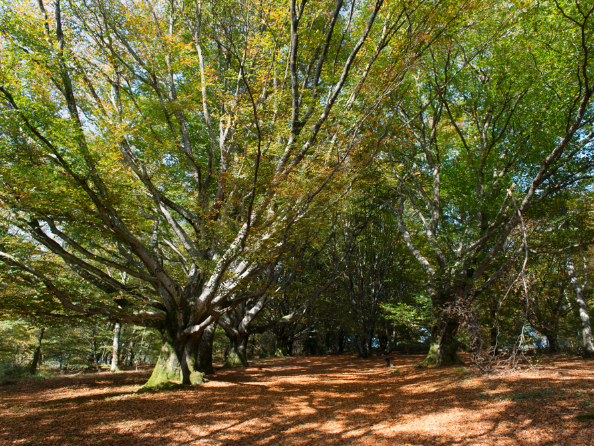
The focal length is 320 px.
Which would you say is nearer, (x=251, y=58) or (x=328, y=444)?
(x=328, y=444)

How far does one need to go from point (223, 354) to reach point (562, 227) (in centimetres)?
2387

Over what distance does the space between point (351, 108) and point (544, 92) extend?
6.62m

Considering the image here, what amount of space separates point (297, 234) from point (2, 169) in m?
6.54

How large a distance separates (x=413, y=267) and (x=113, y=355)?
56.3 feet

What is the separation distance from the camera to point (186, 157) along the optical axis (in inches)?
382

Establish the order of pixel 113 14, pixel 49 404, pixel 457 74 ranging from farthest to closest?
pixel 457 74
pixel 113 14
pixel 49 404

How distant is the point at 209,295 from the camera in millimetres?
7853

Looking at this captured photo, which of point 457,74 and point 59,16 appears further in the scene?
point 457,74

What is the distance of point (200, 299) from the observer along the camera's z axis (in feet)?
26.9

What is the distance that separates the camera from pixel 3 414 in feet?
19.4

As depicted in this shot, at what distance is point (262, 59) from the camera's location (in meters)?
9.15

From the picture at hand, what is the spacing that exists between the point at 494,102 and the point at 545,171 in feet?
16.2

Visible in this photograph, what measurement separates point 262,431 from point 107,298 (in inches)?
317

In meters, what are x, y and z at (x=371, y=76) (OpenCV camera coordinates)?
(1.65, -3.27, 7.27)

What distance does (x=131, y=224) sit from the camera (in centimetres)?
863

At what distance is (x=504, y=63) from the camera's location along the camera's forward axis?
9841 mm

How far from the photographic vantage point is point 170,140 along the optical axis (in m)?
9.08

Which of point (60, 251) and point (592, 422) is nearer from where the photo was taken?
point (592, 422)

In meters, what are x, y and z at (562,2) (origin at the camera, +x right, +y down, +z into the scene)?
(6.21, -5.15, 7.67)

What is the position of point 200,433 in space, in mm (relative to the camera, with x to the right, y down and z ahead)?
(-1482, 3236, 4947)

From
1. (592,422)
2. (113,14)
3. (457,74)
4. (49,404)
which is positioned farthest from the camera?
(457,74)

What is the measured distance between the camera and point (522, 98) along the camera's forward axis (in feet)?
33.3
